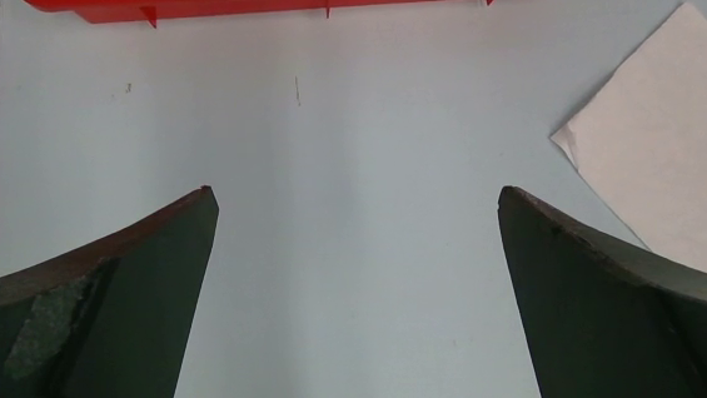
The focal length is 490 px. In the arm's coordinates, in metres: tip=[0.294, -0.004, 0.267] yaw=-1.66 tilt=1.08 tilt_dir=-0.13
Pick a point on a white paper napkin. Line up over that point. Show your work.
White paper napkin: at (663, 143)
Spot straight below the gripper: (334, 226)
Offset right in the image ≈ 0.298 m
Offset up in the image ≈ 0.073 m
Image right, in the arm's axes = (cos(yaw), sin(yaw)) = (cos(-1.66), sin(-1.66)) = (-0.089, -0.996)
Image up, in the arm's axes = (-sin(yaw), cos(yaw)) = (0.996, -0.089)
Move = offset right · image right + offset up · image up = 0.298 · (-0.089, -0.996) + 0.073 · (0.996, -0.089) = (0.046, -0.303) m
Target = tip + move = (0.294, -0.004) + (0.046, -0.303) = (0.340, -0.307) m
Distance to move = √(0.046² + (-0.303)²) = 0.306 m
Already lined up (within 0.02 m)? 0.306 ≥ 0.02, so no
